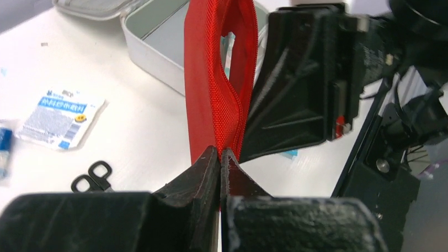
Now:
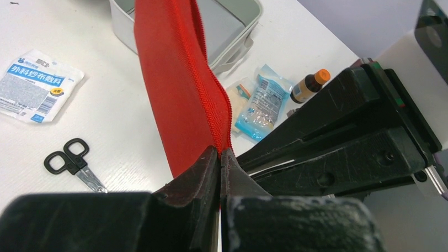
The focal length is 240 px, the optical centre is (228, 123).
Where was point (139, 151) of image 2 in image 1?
[159, 169]
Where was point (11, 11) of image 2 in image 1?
[42, 52]
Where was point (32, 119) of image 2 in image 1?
[59, 145]
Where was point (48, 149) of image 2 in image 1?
[75, 173]
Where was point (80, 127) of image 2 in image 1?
[102, 150]
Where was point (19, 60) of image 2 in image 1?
[47, 93]
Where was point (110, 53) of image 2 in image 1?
[128, 77]
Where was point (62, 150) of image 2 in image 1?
[86, 173]
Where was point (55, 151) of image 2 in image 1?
[80, 174]
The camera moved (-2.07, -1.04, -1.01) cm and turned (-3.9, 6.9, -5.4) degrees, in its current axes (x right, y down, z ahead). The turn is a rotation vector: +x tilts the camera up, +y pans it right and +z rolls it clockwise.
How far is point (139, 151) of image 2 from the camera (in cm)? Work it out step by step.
Same point in image 1: (159, 169)
Lens distortion: small
With the camera's turn undone = (159, 169) rotated by (3.9, -6.9, 5.4) degrees = (124, 146)
Disparity in x = 124 - 139 = -15 px
Pixels from centre = 124 - 228 = -104 px
Depth = (focal length * move right - pixels from centre * move ahead) / disparity = (240 * (-2.07) - (-104) * (-1.01)) / (-15) = (-496.8 - 105.04) / (-15) = -601.84 / (-15) = 40.1 cm
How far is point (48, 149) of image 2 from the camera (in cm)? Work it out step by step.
Same point in image 1: (75, 173)
Lens distortion: small
With the camera's turn undone = (75, 173) rotated by (3.9, -6.9, 5.4) degrees = (29, 143)
Disparity in x = 29 - 48 = -19 px
Pixels from centre = 29 - 228 = -199 px
Depth = (focal length * move right - pixels from centre * move ahead) / disparity = (240 * (-2.07) - (-199) * (-1.01)) / (-19) = (-496.8 - 200.99) / (-19) = -697.79 / (-19) = 36.7 cm
